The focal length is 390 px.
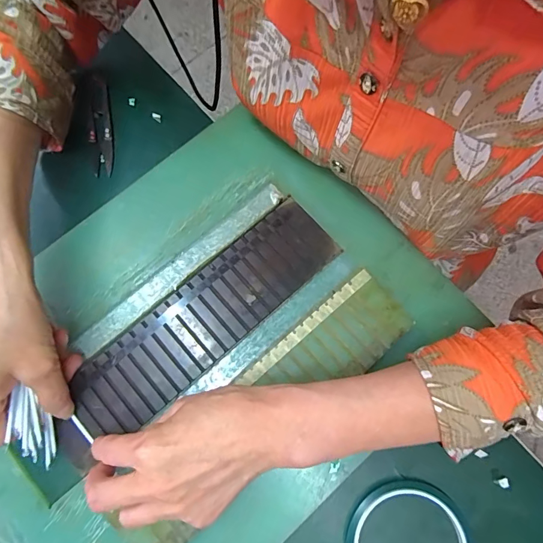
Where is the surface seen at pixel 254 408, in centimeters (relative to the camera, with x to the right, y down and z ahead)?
(-1.1, 8.7, 24.4)

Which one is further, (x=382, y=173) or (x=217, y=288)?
(x=217, y=288)

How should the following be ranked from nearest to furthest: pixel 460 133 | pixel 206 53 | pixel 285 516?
pixel 460 133 → pixel 285 516 → pixel 206 53

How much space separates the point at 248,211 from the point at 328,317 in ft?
0.377

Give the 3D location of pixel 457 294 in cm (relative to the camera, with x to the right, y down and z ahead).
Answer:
(15.5, 1.9, 32.2)

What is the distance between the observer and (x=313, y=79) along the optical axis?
25.8 cm

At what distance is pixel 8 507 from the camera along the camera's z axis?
279 mm

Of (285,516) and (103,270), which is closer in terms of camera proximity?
(285,516)

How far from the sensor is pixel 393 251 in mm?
336

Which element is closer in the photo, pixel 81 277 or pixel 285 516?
pixel 285 516

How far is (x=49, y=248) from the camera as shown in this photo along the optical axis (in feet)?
1.080

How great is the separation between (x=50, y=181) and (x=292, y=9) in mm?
253

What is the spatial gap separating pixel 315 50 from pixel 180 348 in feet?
0.762

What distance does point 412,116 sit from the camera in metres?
0.231

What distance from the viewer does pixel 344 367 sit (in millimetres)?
304

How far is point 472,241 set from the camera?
31.8 centimetres

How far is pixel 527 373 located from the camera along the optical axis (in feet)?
0.732

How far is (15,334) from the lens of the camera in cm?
23.7

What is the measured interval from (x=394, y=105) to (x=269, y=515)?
293 mm

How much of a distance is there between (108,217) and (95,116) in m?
0.103

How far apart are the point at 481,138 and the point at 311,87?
115mm

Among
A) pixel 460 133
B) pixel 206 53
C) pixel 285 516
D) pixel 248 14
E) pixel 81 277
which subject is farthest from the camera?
pixel 206 53

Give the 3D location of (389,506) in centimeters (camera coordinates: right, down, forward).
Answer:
(8.7, 17.4, 28.2)
